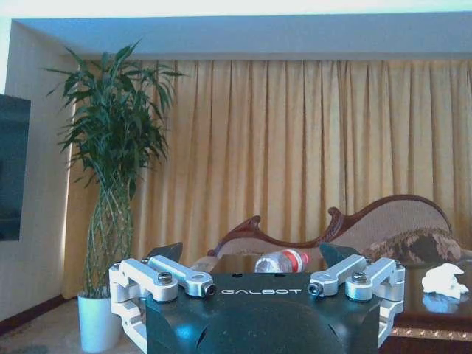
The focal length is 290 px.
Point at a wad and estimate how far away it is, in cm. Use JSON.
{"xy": [444, 280], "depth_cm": 56.8}
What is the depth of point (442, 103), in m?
2.616
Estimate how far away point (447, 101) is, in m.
2.615
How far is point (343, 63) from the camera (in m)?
2.704
